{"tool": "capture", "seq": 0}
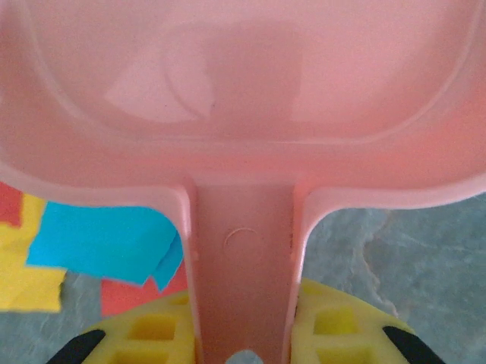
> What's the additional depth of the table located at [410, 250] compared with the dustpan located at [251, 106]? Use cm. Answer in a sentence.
With the dustpan located at [251, 106] set to zero depth, the table located at [410, 250] sits at 4cm.
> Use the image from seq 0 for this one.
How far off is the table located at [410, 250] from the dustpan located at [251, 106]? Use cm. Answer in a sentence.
distance from the dustpan located at [251, 106] to the table located at [410, 250] is roughly 10cm
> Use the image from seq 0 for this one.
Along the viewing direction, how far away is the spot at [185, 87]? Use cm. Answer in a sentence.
The depth of the spot at [185, 87] is 8cm.
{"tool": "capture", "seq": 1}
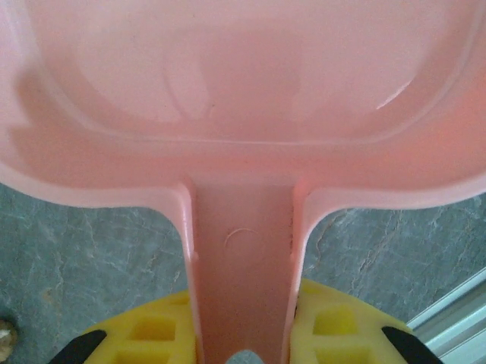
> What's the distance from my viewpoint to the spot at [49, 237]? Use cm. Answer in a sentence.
The spot at [49, 237] has a depth from the camera of 28cm.
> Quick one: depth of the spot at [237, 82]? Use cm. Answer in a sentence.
The camera sees the spot at [237, 82] at a depth of 8cm.
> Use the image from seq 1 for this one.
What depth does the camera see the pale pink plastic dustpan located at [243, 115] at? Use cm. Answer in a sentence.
In camera coordinates, the pale pink plastic dustpan located at [243, 115] has a depth of 8cm.
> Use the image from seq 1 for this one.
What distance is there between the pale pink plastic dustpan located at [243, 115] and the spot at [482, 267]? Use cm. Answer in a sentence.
The pale pink plastic dustpan located at [243, 115] and the spot at [482, 267] sit about 25cm from each other.
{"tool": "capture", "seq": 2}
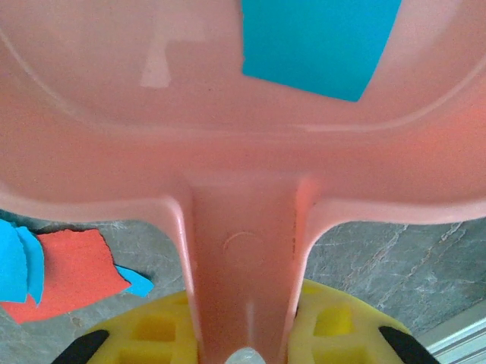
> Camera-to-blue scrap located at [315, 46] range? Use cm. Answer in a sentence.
From the lens, the blue scrap located at [315, 46] is about 7cm away.
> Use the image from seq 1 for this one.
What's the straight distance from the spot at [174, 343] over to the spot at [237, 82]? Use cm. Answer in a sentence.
A straight line from the spot at [174, 343] to the spot at [237, 82] would be 7cm long.
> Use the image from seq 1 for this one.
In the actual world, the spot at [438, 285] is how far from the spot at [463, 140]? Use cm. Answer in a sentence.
Going straight from the spot at [438, 285] to the spot at [463, 140] covers 22cm.
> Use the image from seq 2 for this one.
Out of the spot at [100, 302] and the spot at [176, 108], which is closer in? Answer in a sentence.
Of the spot at [100, 302] and the spot at [176, 108], the shallower in depth is the spot at [176, 108].
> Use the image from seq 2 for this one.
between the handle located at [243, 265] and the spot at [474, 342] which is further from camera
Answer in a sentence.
As for the handle located at [243, 265] and the spot at [474, 342], the farther away is the spot at [474, 342].
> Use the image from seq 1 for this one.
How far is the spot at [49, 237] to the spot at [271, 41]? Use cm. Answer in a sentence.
Going straight from the spot at [49, 237] to the spot at [271, 41] covers 29cm.
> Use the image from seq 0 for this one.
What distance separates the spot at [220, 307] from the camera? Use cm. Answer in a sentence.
Seen from the camera, the spot at [220, 307] lies at a depth of 7cm.
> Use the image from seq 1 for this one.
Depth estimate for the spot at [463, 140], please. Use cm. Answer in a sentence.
From where the picture was taken, the spot at [463, 140] is about 7cm away.
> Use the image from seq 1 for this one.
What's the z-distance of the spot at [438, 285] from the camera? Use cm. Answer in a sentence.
From the lens, the spot at [438, 285] is about 24cm away.
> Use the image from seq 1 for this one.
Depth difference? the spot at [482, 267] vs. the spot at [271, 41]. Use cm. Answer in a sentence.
From the viewpoint, the spot at [482, 267] is farther than the spot at [271, 41] by approximately 15cm.
